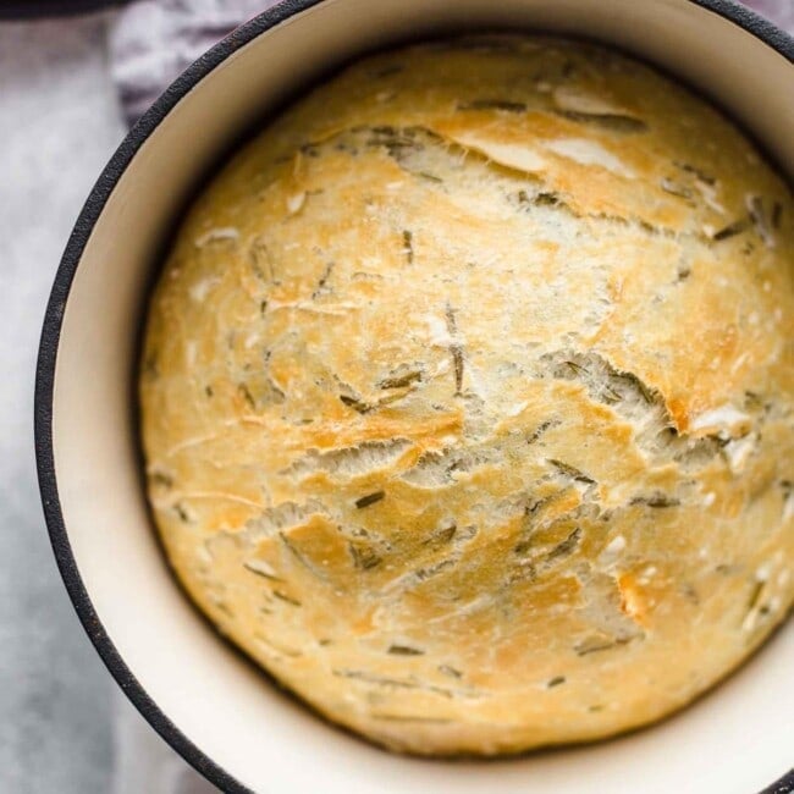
> Not the pixel distance, the real one: how far is the chopped rosemary herb at (606, 121) from the bread loaf at (483, 398)?
(1) 17.9 centimetres
(2) 4.6 centimetres
(3) 9.1 centimetres
3
> please estimate depth for the chopped rosemary herb at (606, 121)
(1) 20.6 centimetres
(2) 97.0 centimetres
(3) 44.7 centimetres
3
> Is the bread loaf at (483, 398) more distant from the camera than 17 centimetres?
(1) No
(2) Yes
2
